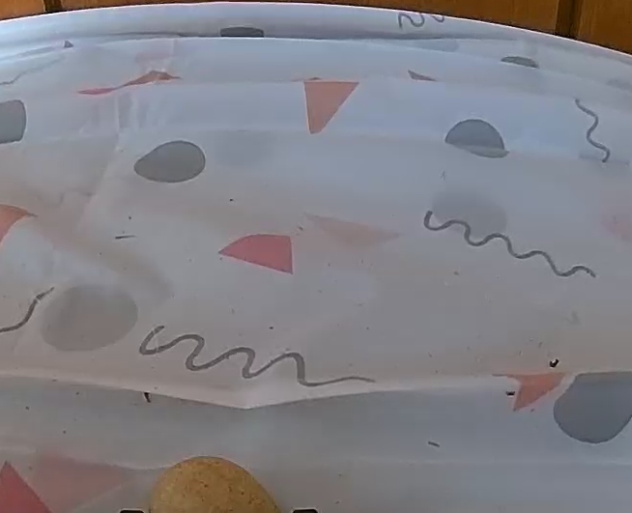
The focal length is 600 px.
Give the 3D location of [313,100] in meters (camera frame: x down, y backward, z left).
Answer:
(-0.073, -0.272, -0.001)

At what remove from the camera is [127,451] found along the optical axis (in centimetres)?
13.0

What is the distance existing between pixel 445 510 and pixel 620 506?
4.7cm

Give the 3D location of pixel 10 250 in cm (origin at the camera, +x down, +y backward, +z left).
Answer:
(-0.5, -19.6, 11.0)

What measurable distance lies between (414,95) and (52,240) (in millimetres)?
177

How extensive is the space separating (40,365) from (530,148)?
0.234 metres

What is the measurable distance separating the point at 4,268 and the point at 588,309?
0.667 ft

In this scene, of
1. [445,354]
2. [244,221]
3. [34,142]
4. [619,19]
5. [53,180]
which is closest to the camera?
[445,354]

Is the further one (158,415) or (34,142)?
(34,142)

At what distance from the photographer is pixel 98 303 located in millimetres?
176

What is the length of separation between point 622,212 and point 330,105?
0.141 metres

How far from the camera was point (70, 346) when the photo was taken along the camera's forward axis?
160 millimetres

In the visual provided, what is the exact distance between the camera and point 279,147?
0.261m

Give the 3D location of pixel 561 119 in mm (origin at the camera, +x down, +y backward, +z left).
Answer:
(-72, -277, -124)

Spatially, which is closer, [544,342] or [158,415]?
[158,415]

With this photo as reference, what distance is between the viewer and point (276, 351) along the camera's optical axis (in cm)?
16.4

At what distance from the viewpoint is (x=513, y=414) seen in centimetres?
13.8

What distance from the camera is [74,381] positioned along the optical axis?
14.7cm

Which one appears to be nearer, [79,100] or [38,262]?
[38,262]

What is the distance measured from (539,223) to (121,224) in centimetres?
16.3

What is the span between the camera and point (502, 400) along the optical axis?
0.452ft

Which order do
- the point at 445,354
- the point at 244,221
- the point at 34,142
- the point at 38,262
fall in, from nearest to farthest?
the point at 445,354
the point at 38,262
the point at 244,221
the point at 34,142

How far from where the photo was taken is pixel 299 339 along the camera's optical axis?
16.9 centimetres
